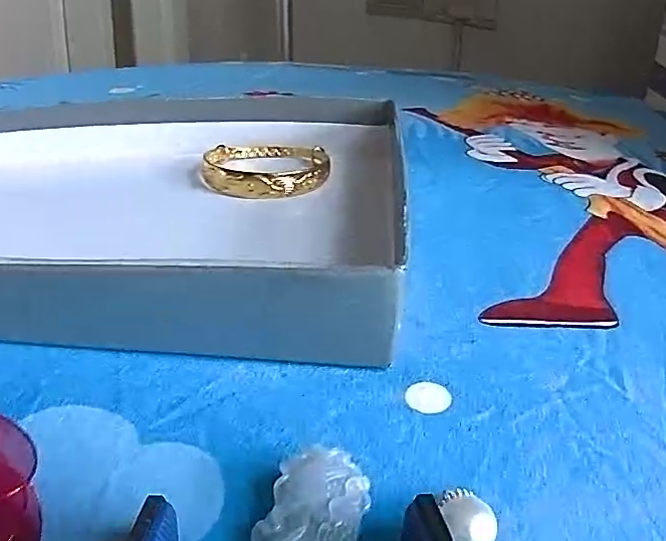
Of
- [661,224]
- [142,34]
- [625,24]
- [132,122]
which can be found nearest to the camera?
[661,224]

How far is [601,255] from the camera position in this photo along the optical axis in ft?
0.81

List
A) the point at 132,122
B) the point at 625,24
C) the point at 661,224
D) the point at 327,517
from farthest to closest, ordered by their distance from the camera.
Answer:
the point at 625,24, the point at 132,122, the point at 661,224, the point at 327,517

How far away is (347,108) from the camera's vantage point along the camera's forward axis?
308mm

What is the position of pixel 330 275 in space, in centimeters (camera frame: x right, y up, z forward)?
(0.0, -0.1, 15.8)

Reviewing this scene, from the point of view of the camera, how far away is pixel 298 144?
1.017 ft

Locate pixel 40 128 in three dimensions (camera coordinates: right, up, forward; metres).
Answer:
(-0.164, 0.086, 0.321)

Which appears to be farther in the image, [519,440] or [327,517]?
[519,440]

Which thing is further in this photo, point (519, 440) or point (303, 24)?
point (303, 24)

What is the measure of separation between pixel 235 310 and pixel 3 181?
7.99 inches

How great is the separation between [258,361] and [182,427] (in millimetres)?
33

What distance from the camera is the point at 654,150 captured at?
397mm

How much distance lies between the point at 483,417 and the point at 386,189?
0.425ft

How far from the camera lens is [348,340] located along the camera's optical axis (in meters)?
0.17

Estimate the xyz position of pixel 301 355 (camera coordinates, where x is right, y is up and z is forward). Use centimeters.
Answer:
(-0.9, -2.4, 17.4)

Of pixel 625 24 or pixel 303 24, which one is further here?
pixel 303 24

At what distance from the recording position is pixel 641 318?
206mm

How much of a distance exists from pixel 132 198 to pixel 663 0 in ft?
2.55

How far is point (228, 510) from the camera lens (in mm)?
130

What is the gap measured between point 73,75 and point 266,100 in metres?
0.31

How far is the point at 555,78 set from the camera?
802 mm

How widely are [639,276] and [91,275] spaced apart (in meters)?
0.20

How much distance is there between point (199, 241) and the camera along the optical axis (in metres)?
0.23
